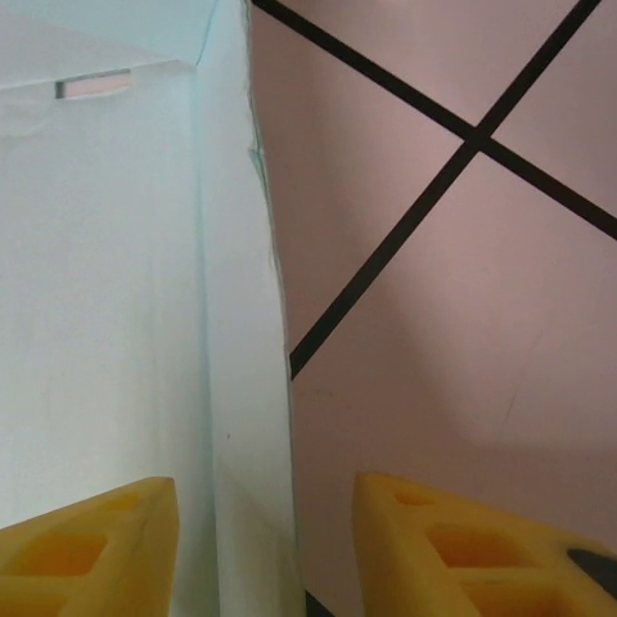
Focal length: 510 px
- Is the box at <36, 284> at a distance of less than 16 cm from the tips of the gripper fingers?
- Yes
